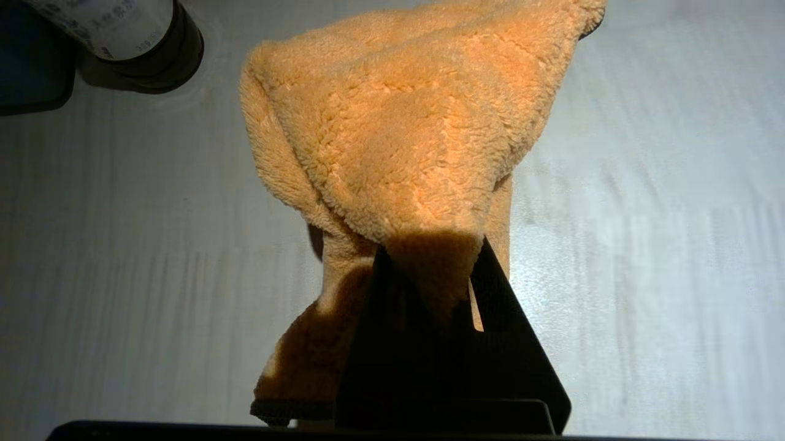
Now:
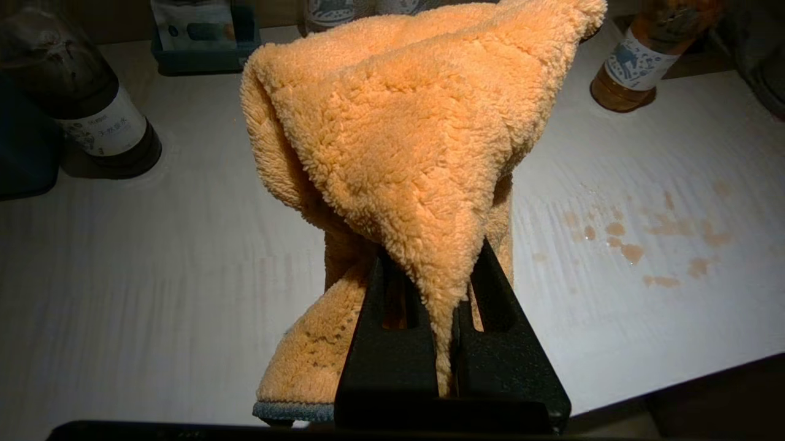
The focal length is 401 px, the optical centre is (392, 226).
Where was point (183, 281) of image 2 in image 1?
[223, 258]
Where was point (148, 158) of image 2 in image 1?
[181, 63]
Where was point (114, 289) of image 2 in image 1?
[137, 258]
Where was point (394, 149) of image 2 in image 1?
moved
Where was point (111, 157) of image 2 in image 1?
[125, 62]
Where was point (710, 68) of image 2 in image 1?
out of view
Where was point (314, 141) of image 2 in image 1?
moved
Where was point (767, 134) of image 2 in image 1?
out of view
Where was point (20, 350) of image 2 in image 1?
[31, 325]
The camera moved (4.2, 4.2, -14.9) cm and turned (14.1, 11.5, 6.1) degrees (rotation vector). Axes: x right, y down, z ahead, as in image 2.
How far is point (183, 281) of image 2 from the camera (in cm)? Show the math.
Same point in image 1: (223, 258)
Lens distortion: small
Without the rotation = (223, 258) rotated by (-14.1, -11.5, -6.1) degrees = (114, 399)
Disparity in y = 399 - 281 = 118 px
Pixels from centre = 399 - 226 = 173 px
Depth = (focal length * move down - pixels from centre * move ahead) / disparity = (401 * 4.2 - 173 * (-14.9)) / 118 = (1684.2 - (-2577.7)) / 118 = 4261.9 / 118 = 36.1 cm
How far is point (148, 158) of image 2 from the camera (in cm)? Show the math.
Same point in image 1: (181, 63)
Lens distortion: small
Without the rotation = (181, 63) rotated by (-14.1, -11.5, -6.1) degrees = (70, 184)
Disparity in x = 70 - 148 = -78 px
Pixels from centre = 70 - 392 = -322 px
Depth = (focal length * move right - pixels from centre * move ahead) / disparity = (401 * 4.2 - (-322) * (-14.9)) / (-78) = (1684.2 - 4797.8) / (-78) = -3113.6 / (-78) = 39.9 cm
